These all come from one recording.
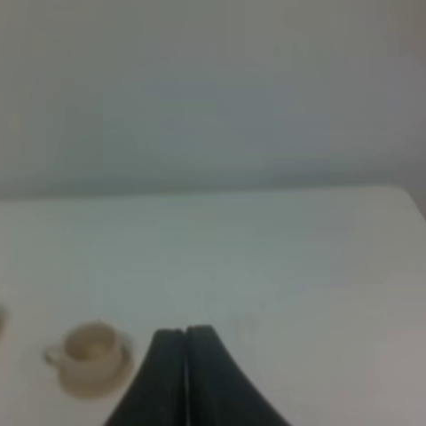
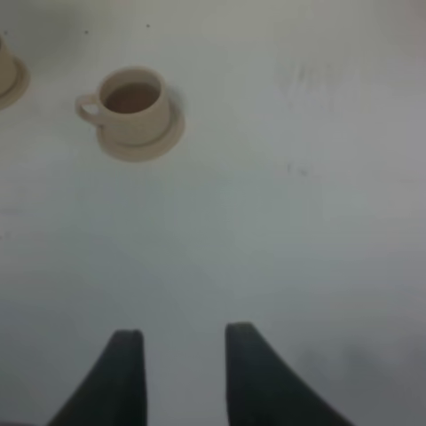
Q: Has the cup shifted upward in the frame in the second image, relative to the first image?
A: yes
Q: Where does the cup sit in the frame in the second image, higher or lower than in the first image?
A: higher
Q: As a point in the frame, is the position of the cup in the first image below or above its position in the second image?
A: below
